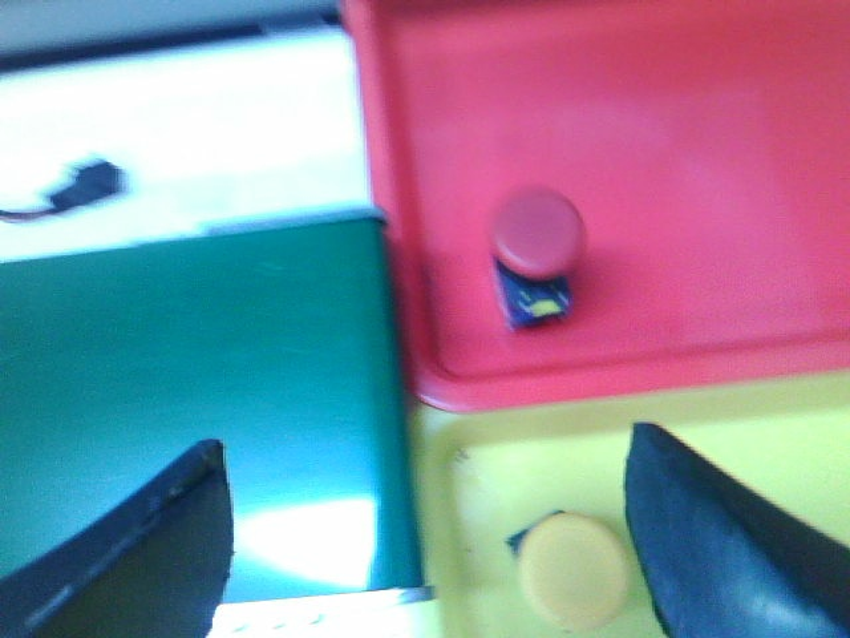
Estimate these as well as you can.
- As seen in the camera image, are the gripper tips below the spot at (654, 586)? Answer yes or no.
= No.
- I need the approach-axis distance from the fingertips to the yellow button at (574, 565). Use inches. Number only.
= 3.4
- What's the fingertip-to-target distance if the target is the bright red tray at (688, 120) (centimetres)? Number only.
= 31.9
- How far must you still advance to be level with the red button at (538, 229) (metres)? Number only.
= 0.162
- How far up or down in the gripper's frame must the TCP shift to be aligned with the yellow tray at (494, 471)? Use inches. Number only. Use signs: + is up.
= -4.5
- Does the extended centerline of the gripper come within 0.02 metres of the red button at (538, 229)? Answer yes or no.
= No.
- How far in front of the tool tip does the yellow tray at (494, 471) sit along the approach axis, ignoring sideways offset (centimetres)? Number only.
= 17.0
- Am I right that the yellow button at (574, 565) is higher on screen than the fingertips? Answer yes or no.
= No.
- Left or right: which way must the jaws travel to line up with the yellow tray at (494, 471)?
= right
